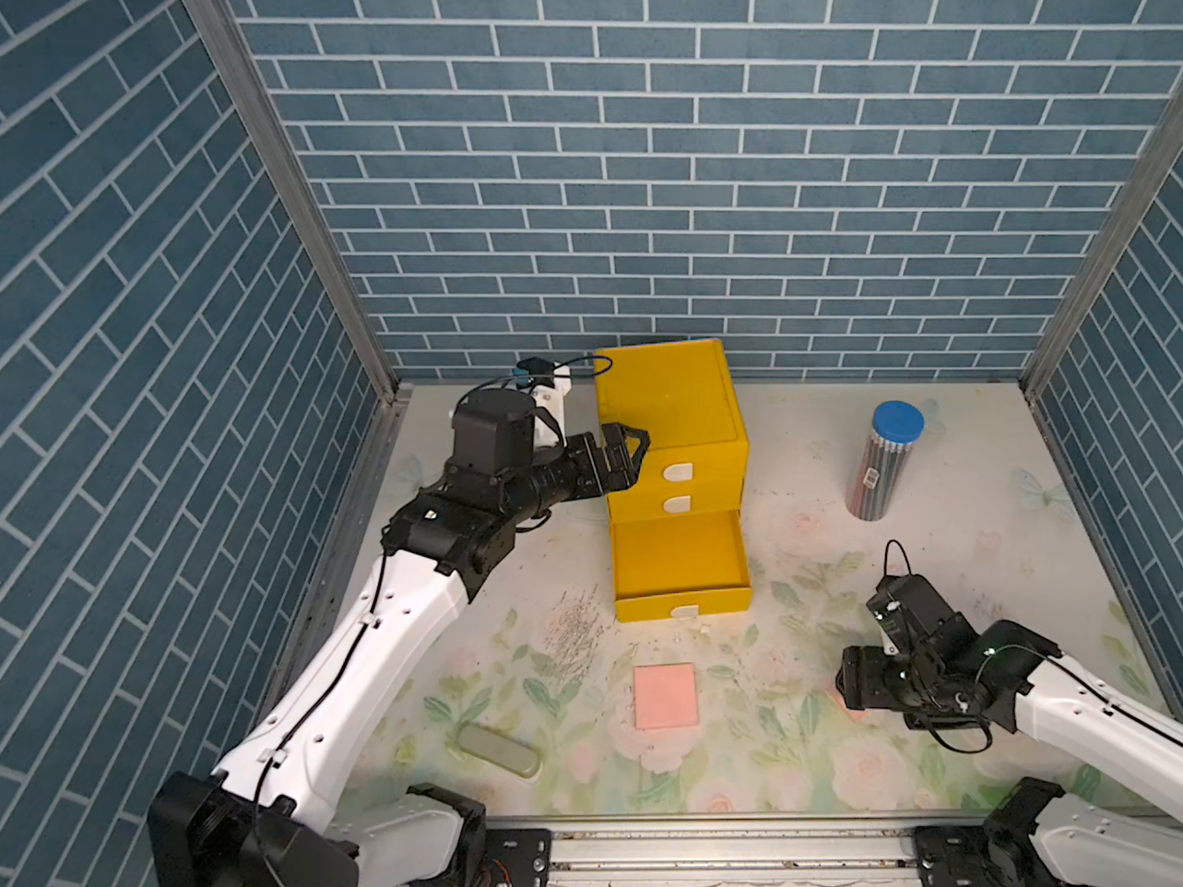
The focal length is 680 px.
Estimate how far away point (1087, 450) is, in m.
1.127
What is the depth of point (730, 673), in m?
0.898
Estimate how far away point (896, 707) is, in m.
0.733
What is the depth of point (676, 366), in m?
0.953
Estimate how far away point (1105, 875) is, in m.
0.584
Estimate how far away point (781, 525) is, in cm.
104.9
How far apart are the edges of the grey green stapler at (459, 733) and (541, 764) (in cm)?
11.1
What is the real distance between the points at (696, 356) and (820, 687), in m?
0.475
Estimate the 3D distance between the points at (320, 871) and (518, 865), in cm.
39.8
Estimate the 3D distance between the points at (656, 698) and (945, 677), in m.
0.387
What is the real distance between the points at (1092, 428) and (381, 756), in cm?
115.7
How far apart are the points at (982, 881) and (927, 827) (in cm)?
7.2
